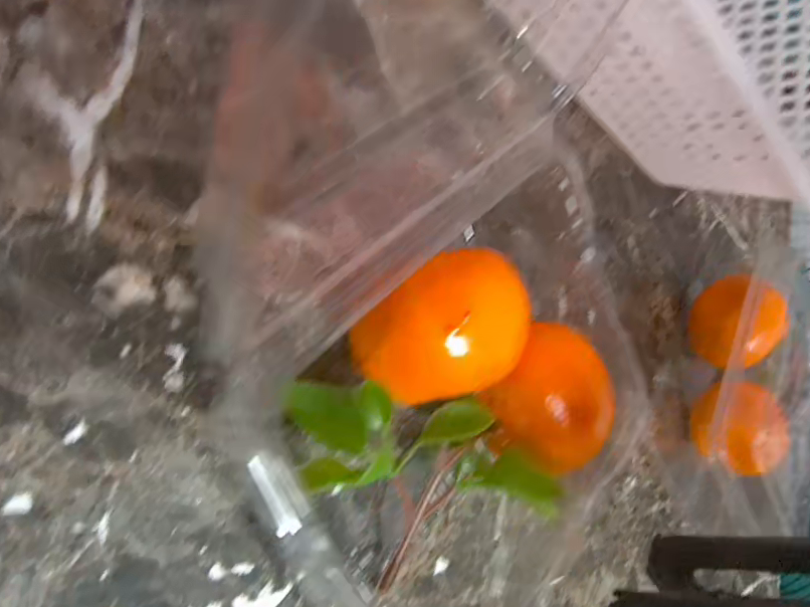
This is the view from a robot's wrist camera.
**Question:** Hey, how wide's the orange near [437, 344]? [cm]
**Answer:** ~5.7 cm

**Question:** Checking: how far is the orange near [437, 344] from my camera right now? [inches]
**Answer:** ~8.4 in

